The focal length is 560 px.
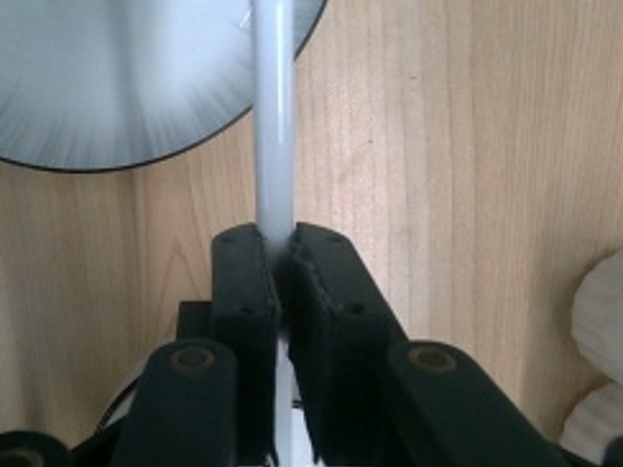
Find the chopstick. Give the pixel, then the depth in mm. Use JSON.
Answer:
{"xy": [271, 98], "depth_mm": 93}

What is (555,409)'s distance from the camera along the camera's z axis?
284mm

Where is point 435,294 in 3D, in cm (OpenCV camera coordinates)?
(5.4, 2.8, 26.0)

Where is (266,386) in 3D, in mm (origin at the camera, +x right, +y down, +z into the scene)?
(-7, 22, 79)

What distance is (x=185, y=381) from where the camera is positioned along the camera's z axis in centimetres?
6.6

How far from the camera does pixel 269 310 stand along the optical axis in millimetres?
80

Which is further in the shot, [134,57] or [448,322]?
[448,322]

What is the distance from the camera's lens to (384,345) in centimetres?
7.9

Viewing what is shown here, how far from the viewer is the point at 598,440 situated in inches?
10.22

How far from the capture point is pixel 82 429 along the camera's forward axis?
0.787 feet

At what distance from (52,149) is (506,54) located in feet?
0.612

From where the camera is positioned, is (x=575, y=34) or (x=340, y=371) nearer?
(x=340, y=371)

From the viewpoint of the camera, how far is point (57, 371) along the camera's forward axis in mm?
232

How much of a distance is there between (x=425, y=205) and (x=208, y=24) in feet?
0.389

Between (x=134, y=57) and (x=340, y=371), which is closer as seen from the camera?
(x=340, y=371)

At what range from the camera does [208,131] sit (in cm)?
18.9

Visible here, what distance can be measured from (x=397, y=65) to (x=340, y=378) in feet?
0.602

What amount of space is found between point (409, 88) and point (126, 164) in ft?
0.402
